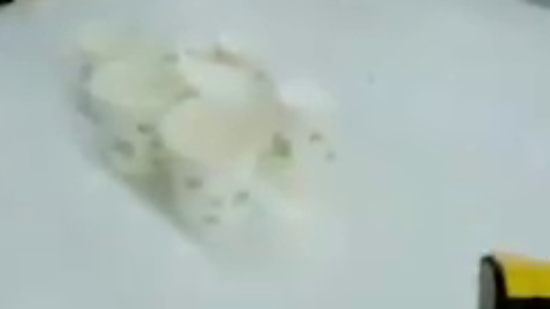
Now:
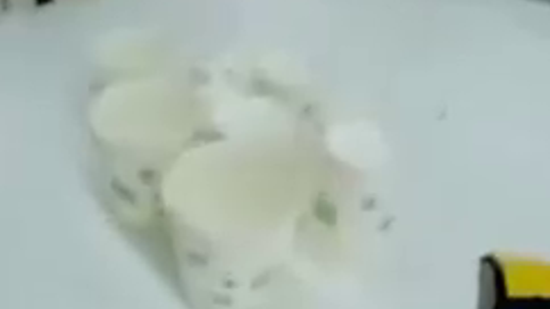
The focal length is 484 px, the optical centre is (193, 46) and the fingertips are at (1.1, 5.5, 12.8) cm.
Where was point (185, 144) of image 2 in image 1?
[170, 102]
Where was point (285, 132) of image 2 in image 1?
[244, 90]
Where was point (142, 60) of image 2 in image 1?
[116, 46]
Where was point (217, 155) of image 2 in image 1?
[197, 107]
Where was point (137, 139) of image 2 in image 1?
[131, 103]
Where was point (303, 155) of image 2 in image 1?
[260, 106]
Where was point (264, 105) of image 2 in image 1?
[226, 71]
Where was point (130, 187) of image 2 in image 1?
[129, 141]
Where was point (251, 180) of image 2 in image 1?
[225, 123]
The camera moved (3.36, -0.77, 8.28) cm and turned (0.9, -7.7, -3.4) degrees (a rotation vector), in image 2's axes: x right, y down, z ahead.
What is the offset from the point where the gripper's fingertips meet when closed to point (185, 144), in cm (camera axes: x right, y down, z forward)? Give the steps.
Match in image 1: (170, 102)
Lens distortion: small
Corrected for the turn = (170, 102) rotated by (-0.9, 7.7, 3.4) degrees = (232, 110)
Shift in x = 232 - 185 = 47 px
Pixels from centre = 232 - 193 = 39 px
Depth = (focal length · move right - pixels from centre · move ahead) / shift = (484 · 3.36 - 39 · 8.28) / 47 = (1626.24 - 322.92) / 47 = 1303.32 / 47 = 27.7 cm
Right of the camera = (x - centre x) · depth / focal length = (185 - 193) · 27.7 / 484 = -0.5 cm
Down from the camera = (y - centre y) · depth / focal length = (144 - 46) · 27.7 / 484 = 5.6 cm
Offset = (right, down, depth) - fingertips = (-0.5, 5.6, 27.7) - (1.1, 5.5, 12.8) = (-1.6, 0.1, 14.9) cm
Between the fingers? no
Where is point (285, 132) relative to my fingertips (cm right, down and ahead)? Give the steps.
Match in image 1: (244, 90)
Lens distortion: too large to triangulate
Depth by eye ≈ 28.1 cm
Right of the camera ≈ 5.5 cm
Down from the camera ≈ 5.1 cm
Offset = (right, down, depth) - fingertips = (5.5, 5.1, 28.1) - (1.1, 5.5, 12.8) = (4.4, -0.4, 15.3) cm
Between the fingers? no
